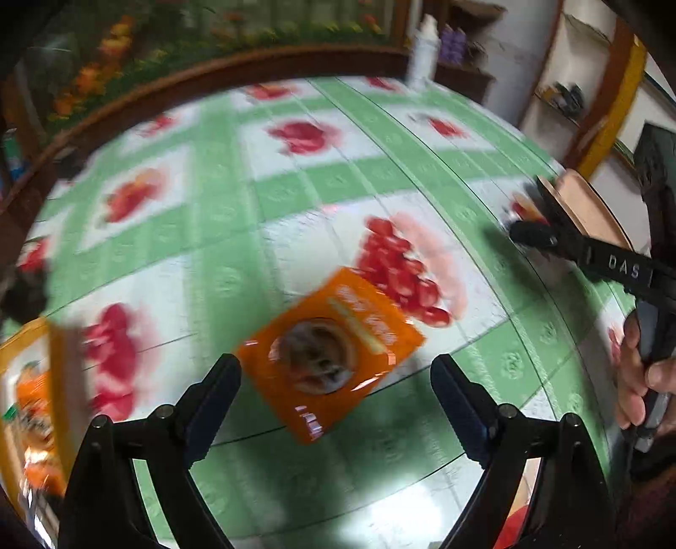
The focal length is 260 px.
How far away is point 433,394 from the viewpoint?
131mm

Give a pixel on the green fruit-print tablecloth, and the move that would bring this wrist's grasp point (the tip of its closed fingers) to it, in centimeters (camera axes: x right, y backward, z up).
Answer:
(296, 190), offset (-3.3, -7.7, 11.4)

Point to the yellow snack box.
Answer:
(30, 380)

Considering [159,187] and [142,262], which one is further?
[159,187]

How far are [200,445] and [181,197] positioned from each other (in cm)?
21.7

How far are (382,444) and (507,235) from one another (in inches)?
8.05

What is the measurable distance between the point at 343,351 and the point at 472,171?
25.3cm

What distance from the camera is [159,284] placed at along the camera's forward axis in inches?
6.16

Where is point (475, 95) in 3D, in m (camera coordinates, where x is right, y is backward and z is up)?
(0.806, -1.037, 1.089)

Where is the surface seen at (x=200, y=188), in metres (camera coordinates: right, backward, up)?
(-0.128, -0.208, 0.090)

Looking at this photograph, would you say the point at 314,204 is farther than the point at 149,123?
No

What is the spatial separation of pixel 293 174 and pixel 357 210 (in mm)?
73

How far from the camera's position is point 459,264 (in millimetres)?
178

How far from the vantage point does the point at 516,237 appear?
15.4 centimetres

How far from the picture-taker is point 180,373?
128mm

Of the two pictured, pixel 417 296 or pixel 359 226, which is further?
pixel 359 226

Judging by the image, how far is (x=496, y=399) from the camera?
129 millimetres

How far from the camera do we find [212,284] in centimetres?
15.9

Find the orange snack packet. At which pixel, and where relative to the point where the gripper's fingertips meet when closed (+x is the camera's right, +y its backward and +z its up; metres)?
[330, 359], offset (-0.003, -0.001, -0.004)

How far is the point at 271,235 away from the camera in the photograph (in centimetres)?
18.1
